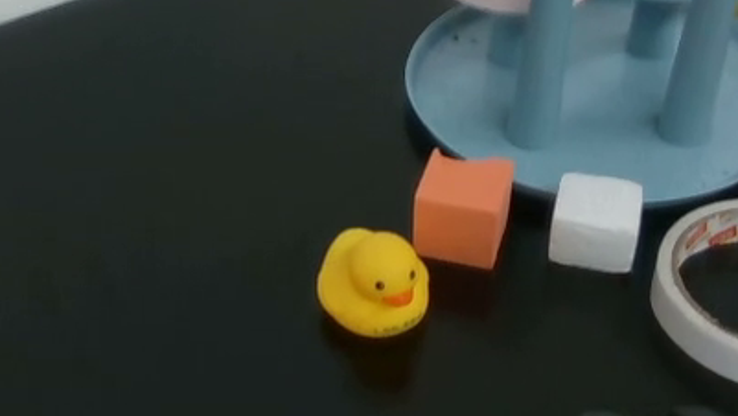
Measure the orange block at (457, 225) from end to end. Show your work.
Physical size ≈ 4.6 cm
Edge pixels: (452, 261), (468, 161)
Size in the image = √((468 − 452)² + (261 − 161)²) = 101 px
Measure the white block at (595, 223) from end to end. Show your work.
Physical size ≈ 4.1 cm
Edge pixels: (588, 267), (603, 178)
Size in the image = √((603 − 588)² + (267 − 178)²) = 90 px
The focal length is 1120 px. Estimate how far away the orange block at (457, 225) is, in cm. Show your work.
Depth = focal length × physical size / size in the image = 1120 × 4.6 / 101 = 51.0 cm
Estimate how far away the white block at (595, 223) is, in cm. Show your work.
Depth = focal length × physical size / size in the image = 1120 × 4.1 / 90 = 51.0 cm
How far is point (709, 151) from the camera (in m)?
0.549
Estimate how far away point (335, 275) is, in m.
0.476
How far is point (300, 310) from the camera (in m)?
0.485
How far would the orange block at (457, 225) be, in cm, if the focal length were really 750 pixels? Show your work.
Depth = focal length × physical size / size in the image = 750 × 4.6 / 101 = 34.2 cm
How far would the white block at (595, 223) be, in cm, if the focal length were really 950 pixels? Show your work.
Depth = focal length × physical size / size in the image = 950 × 4.1 / 90 = 43.3 cm
